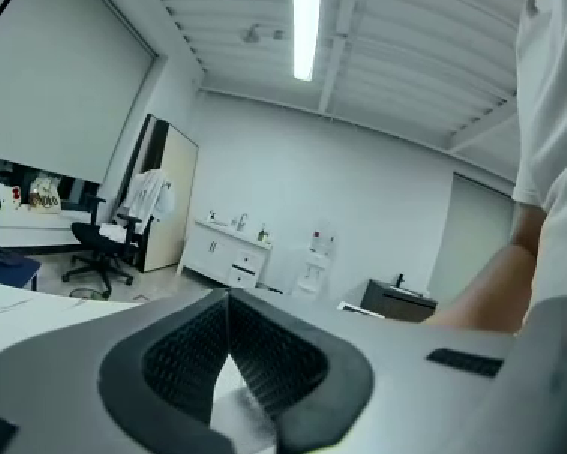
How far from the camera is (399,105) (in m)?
2.812

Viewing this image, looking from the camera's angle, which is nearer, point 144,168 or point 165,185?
point 165,185

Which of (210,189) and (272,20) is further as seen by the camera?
(210,189)

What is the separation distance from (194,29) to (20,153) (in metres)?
2.513

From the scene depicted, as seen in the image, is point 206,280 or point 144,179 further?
point 206,280

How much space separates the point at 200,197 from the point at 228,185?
0.509 metres

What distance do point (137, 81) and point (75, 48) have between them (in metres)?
1.012

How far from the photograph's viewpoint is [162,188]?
2.100m

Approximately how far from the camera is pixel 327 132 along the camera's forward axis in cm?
335.7

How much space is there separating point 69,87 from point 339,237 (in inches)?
150.94

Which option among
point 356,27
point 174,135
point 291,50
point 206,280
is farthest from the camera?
point 206,280

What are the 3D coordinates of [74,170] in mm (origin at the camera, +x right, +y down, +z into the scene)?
(-2251, -534, 1743)

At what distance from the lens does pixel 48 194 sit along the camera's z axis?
1531 millimetres

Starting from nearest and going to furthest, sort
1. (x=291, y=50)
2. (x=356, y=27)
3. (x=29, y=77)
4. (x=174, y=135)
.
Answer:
(x=29, y=77) → (x=356, y=27) → (x=291, y=50) → (x=174, y=135)

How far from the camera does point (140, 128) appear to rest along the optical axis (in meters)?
2.278

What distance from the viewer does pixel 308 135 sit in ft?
11.027

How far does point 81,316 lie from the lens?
422 mm

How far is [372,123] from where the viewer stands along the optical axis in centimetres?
320.5

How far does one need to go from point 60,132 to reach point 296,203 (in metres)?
3.122

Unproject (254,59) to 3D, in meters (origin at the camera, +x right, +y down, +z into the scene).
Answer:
(-0.299, -2.262, 2.532)

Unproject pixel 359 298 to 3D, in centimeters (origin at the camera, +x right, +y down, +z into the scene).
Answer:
(112.2, 106.5, 342.2)

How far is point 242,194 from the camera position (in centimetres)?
339.7

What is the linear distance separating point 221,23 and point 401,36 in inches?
77.61
